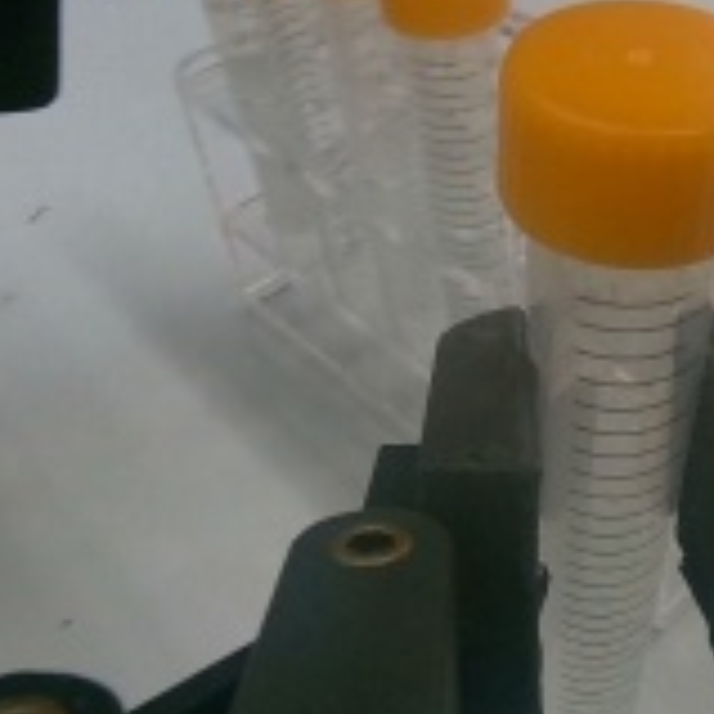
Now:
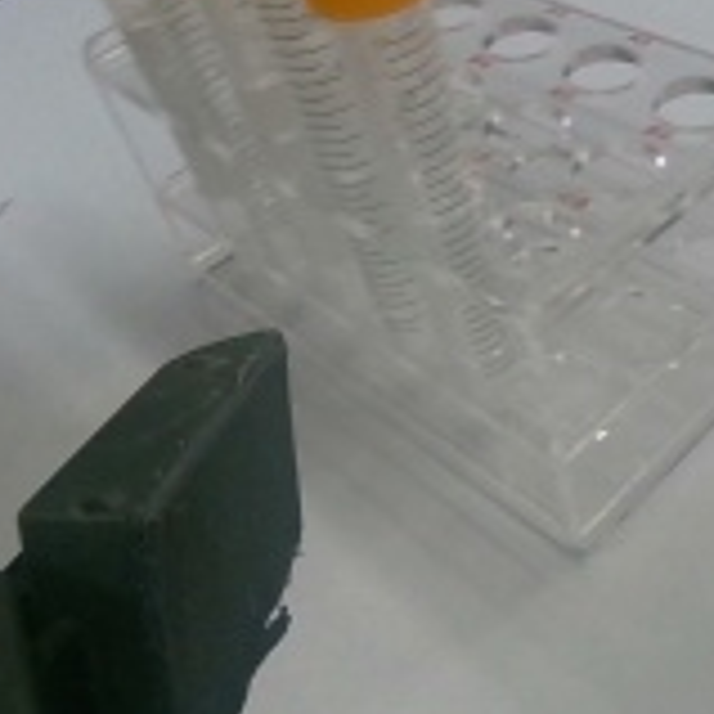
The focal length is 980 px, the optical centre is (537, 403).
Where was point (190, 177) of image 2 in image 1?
[261, 207]
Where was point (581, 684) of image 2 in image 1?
out of view
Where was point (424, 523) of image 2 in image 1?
hidden
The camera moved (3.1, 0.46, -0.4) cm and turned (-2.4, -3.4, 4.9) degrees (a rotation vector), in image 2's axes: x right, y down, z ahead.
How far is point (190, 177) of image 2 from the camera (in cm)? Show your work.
Match in image 1: (261, 207)
Lens distortion: small
With the camera's turn undone = (261, 207) rotated by (2.4, 3.4, -4.9) degrees = (303, 189)
Shift in x = 303 - 190 = 113 px
Pixels from centre = 303 - 537 = -234 px
Depth = (focal length × move right - pixels from centre × move ahead) / shift = (980 × 3.1 - (-234) × (-0.4)) / 113 = (3038 - 93.6) / 113 = 2944.4 / 113 = 26.1 cm
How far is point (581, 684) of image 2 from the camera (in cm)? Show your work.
Match in image 1: out of view, so can't triangulate
Depth by eye ≈ 19.2 cm
